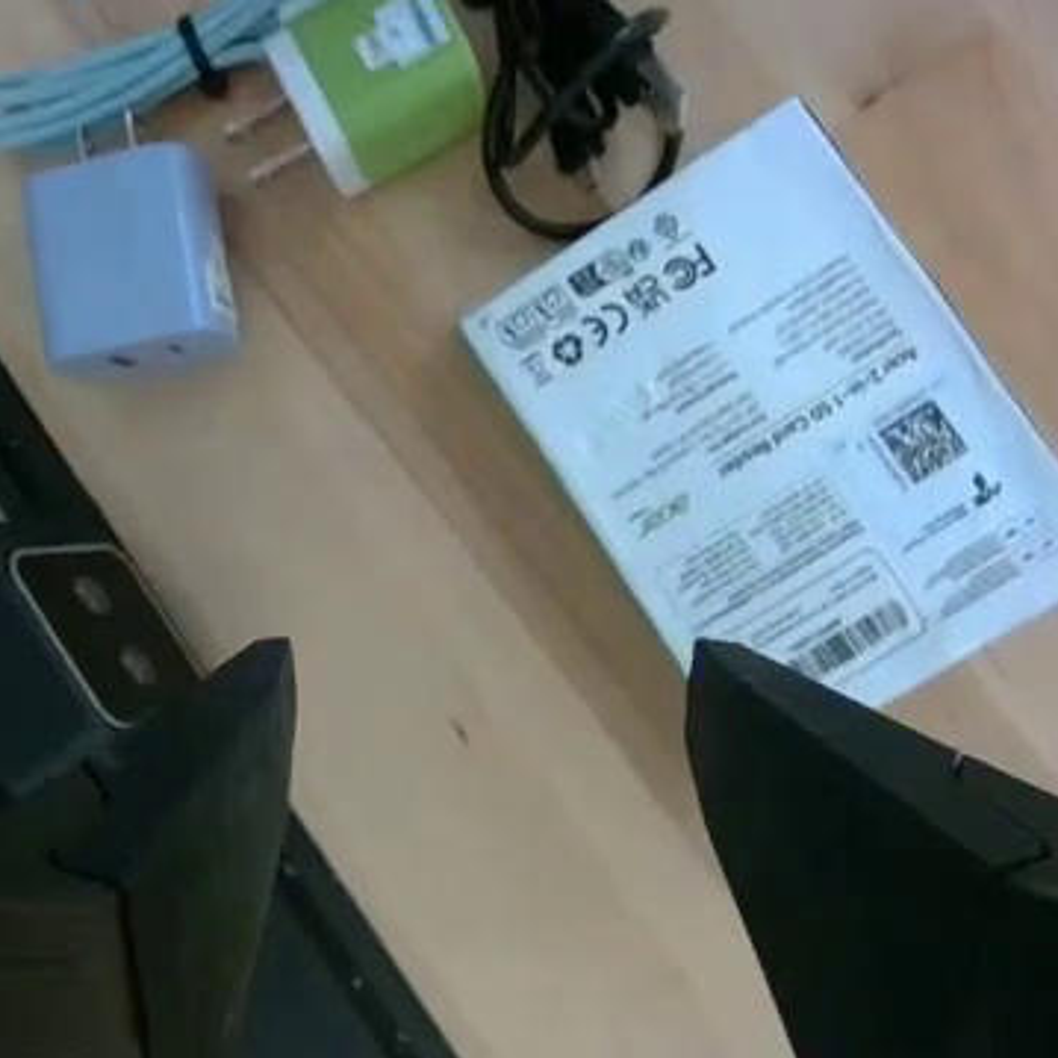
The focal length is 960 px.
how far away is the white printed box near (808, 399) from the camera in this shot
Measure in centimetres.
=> 19 cm.
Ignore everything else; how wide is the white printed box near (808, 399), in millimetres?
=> 84 mm.
